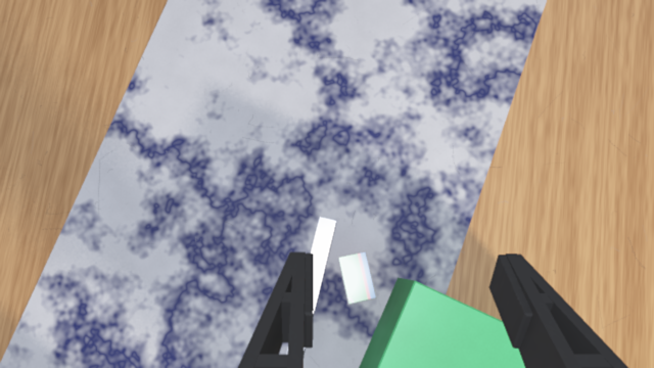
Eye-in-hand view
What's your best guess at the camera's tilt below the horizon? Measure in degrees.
~80°
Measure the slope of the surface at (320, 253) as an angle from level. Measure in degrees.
~0°
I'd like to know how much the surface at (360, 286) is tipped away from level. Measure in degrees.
~0°
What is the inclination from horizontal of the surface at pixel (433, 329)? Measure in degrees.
~0°
